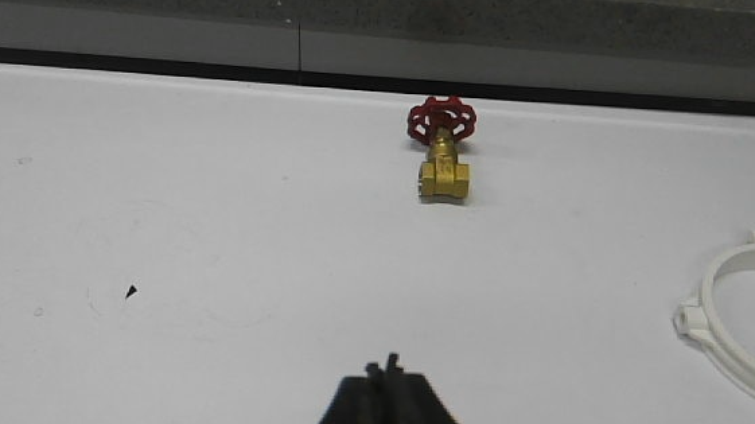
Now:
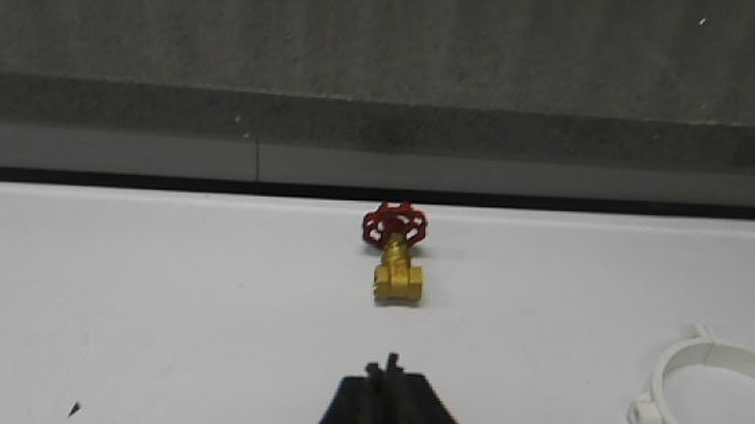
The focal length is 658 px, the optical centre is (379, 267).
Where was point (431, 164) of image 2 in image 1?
[482, 56]
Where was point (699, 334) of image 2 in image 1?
[754, 240]
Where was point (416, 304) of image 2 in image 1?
[462, 202]
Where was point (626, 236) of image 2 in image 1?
[684, 136]
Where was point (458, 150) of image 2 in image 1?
[511, 39]
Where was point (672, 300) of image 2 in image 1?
[728, 205]
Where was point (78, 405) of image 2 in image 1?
[134, 288]
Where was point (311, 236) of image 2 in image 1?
[355, 130]
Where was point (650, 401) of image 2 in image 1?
[698, 306]
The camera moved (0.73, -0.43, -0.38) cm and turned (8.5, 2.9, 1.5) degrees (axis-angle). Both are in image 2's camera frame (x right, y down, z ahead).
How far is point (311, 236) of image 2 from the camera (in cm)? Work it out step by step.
Match in image 1: (355, 130)
Lens distortion: small
Corrected for the turn = (355, 130) rotated by (-8.5, -2.9, -1.5) degrees = (320, 230)
Parallax in x = 320 − 311 = 9 px, too small to triangulate
Depth ≈ 53.7 cm
